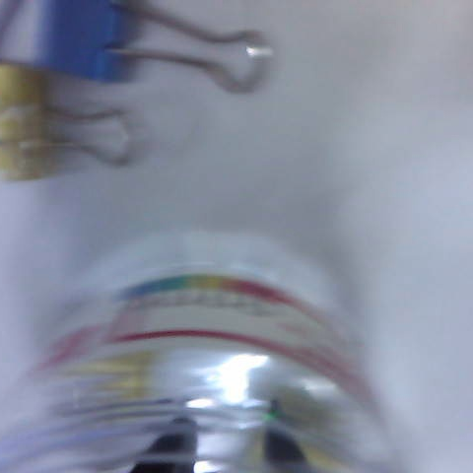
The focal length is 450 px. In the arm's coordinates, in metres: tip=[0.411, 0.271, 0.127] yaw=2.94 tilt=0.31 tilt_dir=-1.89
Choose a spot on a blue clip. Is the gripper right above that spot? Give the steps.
Blue clip: pixel (83, 29)
Going straight down, the gripper lands at: (236, 386)
Offset right in the image ≈ -0.034 m
Offset up in the image ≈ 0.079 m
Image right, in the arm's axes = (cos(yaw), sin(yaw)) = (cos(2.94), sin(2.94)) = (-0.980, 0.200)
Image up, in the arm's axes = (-sin(yaw), cos(yaw)) = (-0.200, -0.980)
Move = offset right × image right + offset up × image up = -0.034 × (-0.980, 0.200) + 0.079 × (-0.200, -0.980) = (0.018, -0.084) m
New position = tip + move = (0.411, 0.271) + (0.018, -0.084) = (0.429, 0.187) m
Distance to move = √(0.018² + (-0.084)²) = 0.086 m
Lined up (within 0.02 m)? 0.086 ≥ 0.02, so no
